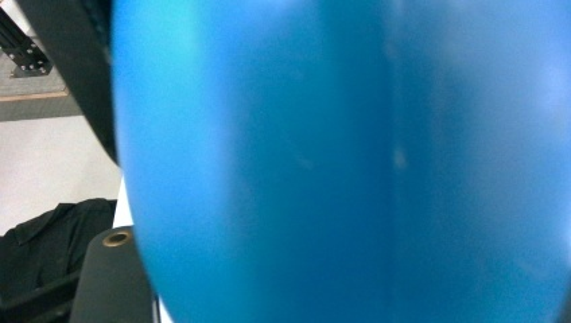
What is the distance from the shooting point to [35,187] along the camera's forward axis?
0.895 meters

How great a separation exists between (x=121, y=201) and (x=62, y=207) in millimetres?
166

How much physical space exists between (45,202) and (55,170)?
116 millimetres

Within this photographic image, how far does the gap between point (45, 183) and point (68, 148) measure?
0.135 metres

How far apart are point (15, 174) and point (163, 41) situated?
122.4 centimetres

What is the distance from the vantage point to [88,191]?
87.7cm

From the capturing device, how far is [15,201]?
871 mm

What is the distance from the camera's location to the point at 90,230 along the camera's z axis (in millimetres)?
328

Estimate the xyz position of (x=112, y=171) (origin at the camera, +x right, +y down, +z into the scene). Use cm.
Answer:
(-53.8, 2.9, 91.0)

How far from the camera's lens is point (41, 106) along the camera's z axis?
1091 millimetres

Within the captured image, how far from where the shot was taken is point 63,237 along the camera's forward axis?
1.045 feet

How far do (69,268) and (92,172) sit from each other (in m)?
0.724

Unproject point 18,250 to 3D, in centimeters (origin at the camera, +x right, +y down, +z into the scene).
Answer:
(-28.2, 9.4, 30.8)

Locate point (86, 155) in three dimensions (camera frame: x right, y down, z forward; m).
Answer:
(-0.647, -0.022, 0.951)

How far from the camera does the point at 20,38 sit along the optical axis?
1108 mm

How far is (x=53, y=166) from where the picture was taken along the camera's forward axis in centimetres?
93.9

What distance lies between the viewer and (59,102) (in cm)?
109.7
